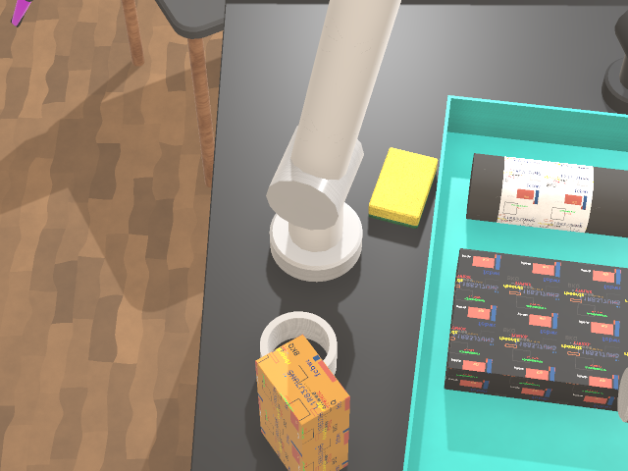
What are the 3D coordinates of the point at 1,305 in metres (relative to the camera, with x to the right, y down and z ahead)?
(-0.600, 0.135, 2.460)

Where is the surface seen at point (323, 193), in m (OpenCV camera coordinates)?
(0.011, -0.049, 1.518)

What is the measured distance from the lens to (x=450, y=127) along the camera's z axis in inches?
70.91

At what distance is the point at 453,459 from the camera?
152.0 cm

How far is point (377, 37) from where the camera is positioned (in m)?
1.315

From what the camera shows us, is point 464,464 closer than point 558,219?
Yes

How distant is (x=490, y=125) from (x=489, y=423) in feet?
1.478

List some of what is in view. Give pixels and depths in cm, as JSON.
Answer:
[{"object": "sponge", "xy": [402, 187], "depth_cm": 172.4}]

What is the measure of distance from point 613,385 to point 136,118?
4.869 ft

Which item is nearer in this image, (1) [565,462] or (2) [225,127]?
(1) [565,462]

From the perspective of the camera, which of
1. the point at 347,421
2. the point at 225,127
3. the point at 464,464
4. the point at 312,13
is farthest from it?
the point at 312,13

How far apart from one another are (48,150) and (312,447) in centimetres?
143.7

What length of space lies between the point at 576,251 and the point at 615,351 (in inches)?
7.69

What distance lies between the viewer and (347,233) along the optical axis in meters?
1.672

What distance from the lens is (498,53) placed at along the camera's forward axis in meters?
1.901

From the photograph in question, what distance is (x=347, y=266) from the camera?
1.664 metres

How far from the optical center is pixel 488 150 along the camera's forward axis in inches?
70.51

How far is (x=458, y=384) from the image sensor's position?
155.8cm
